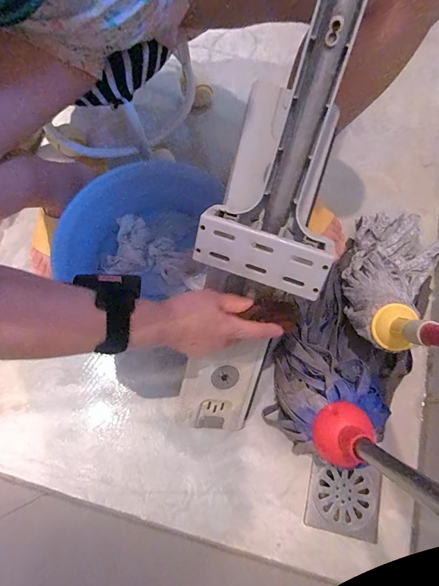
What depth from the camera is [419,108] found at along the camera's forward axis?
0.68 meters

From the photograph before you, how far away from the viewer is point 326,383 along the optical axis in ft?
1.51

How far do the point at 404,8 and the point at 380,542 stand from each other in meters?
0.62

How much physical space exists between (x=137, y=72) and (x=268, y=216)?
0.979 feet

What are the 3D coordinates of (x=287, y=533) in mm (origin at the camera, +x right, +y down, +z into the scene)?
(93, 330, 462)

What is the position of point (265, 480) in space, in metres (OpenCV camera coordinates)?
(0.067, 0.269, 0.483)

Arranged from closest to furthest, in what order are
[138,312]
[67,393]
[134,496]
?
[138,312]
[134,496]
[67,393]

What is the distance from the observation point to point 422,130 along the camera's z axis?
2.175 ft

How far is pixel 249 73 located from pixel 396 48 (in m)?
0.44

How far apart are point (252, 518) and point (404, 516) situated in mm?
206

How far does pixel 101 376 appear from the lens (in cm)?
53.3

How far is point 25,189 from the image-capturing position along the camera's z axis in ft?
1.71

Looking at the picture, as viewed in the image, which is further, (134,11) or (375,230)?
(375,230)

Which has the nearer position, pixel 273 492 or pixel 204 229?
pixel 204 229

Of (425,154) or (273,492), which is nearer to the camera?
(273,492)

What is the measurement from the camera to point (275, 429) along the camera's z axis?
503mm

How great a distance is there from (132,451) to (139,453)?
1.1 centimetres

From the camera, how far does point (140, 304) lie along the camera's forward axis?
0.32 meters

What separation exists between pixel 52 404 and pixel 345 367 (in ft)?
1.46

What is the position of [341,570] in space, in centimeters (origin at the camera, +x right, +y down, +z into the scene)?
(16.1, 36.6, 44.4)

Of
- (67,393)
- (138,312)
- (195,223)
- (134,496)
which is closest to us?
(138,312)

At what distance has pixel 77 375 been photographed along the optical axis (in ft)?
1.75

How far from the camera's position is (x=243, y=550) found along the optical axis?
45.9cm
